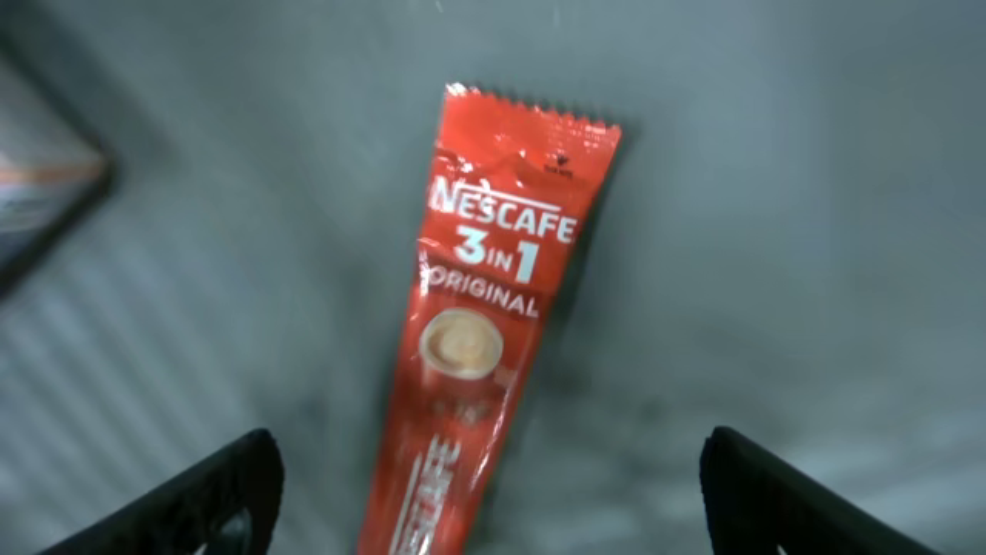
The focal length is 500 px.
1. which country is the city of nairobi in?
nairobi is in kenya.
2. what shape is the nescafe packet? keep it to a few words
long, thin and flat
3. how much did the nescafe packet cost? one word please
unknown
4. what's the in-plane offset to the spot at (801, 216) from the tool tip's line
right 8 centimetres, up 3 centimetres
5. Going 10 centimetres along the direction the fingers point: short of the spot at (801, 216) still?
no
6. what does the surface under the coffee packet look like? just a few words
a plain grey surface
